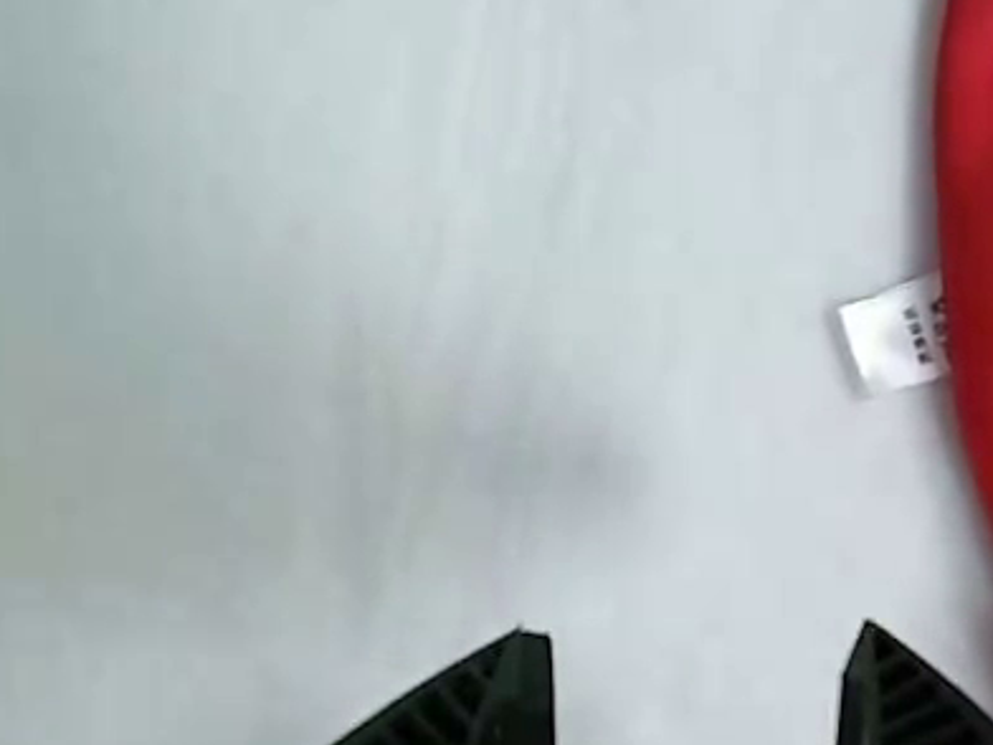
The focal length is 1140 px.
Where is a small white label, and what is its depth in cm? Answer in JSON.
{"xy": [892, 338], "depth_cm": 17.8}
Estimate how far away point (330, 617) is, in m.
0.176
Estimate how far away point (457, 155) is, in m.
0.180
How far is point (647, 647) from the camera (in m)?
0.176
